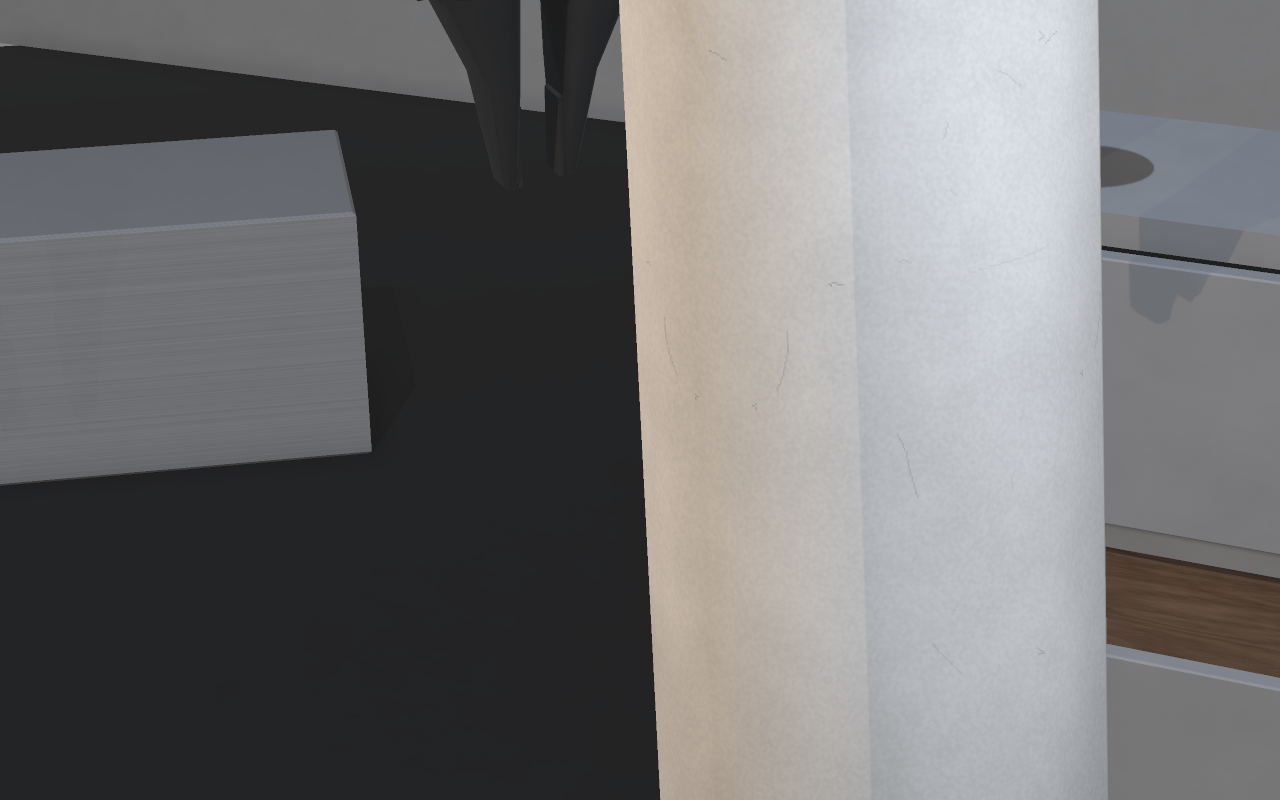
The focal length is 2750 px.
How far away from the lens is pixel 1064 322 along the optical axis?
0.425 meters

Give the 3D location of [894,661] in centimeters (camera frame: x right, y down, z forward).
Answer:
(3.9, 4.0, 42.5)

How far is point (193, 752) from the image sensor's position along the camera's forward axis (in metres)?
2.557

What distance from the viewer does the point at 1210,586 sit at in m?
1.473

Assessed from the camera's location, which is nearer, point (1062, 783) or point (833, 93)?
point (833, 93)

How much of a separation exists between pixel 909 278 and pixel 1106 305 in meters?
0.977

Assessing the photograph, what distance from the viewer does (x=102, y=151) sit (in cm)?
326.9

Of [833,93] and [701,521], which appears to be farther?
[701,521]

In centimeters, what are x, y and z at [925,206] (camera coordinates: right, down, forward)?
(4.2, -2.9, 40.9)

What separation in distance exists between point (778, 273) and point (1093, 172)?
0.054 meters

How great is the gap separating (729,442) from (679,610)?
1.30 inches

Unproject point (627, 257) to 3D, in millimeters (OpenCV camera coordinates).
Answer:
(-17, -194, 3743)

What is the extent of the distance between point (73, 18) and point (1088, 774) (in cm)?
443.9

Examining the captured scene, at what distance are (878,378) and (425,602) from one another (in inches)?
95.74

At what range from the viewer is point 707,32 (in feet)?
1.352

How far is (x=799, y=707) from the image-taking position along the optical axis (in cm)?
43.0

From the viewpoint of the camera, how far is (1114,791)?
1357mm

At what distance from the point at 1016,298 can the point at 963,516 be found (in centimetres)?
3.4

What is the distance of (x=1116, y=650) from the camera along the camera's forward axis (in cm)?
133.4

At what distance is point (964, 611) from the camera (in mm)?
423
